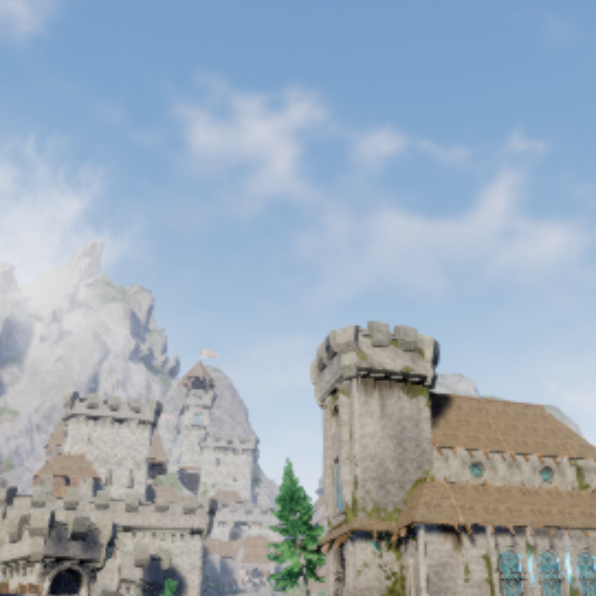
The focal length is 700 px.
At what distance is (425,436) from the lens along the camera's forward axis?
48.5 meters

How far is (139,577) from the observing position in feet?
223

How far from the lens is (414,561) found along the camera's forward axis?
4158 cm

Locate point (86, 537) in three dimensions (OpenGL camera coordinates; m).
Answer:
(-16.23, -19.17, -55.48)

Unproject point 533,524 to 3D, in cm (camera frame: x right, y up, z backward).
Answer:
(1571, -1514, -4373)

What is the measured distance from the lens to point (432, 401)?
52.8 m

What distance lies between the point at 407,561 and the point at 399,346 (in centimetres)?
1550

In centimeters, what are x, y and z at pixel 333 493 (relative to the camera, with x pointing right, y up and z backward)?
(274, -1424, -4902)

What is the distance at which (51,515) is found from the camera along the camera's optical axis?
53.9 meters

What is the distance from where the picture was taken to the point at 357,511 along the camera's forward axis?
146ft

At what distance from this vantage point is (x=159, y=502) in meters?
75.4

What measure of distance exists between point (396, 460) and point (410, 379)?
6.13 meters

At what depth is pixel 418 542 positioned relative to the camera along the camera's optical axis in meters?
41.4

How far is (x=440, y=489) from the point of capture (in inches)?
1766
